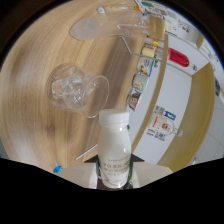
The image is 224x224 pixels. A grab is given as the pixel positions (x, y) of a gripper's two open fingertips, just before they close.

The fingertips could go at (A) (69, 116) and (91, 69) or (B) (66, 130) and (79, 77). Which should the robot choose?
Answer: A

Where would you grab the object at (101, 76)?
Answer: [[70, 117], [89, 64]]

